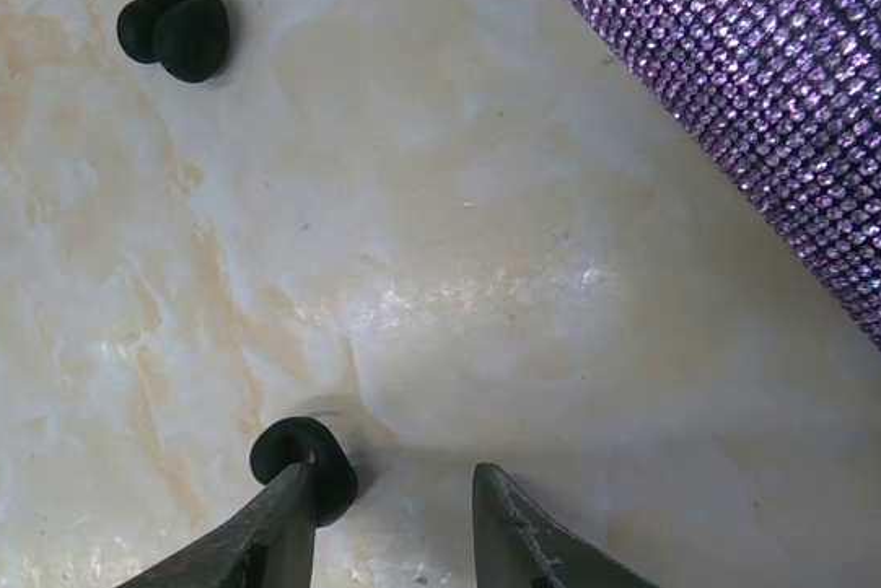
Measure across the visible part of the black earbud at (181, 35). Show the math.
Physical size ≈ 2.7 cm
Edges: (118, 35), (230, 35)
Apparent size = 230 − 118 = 112 px
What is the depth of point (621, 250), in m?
0.139
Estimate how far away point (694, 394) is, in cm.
13.7
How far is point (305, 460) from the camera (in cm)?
16.2
